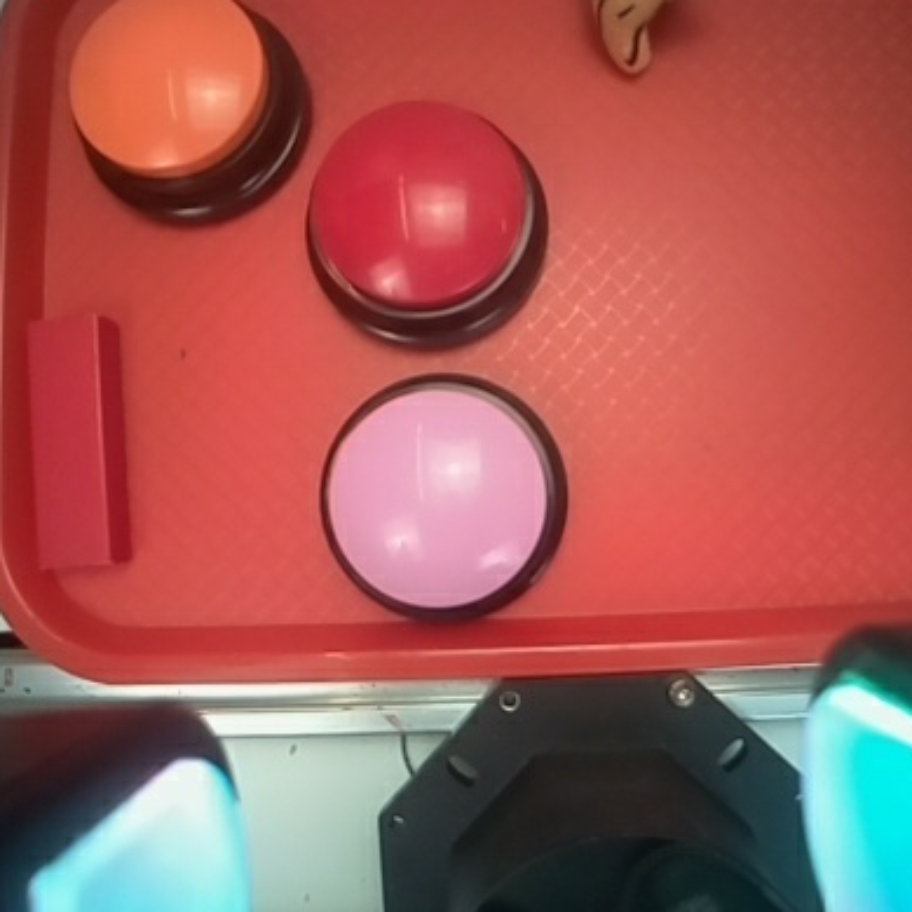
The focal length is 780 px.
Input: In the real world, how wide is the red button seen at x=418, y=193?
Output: 6.9 centimeters
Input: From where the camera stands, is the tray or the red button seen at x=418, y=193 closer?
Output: The red button
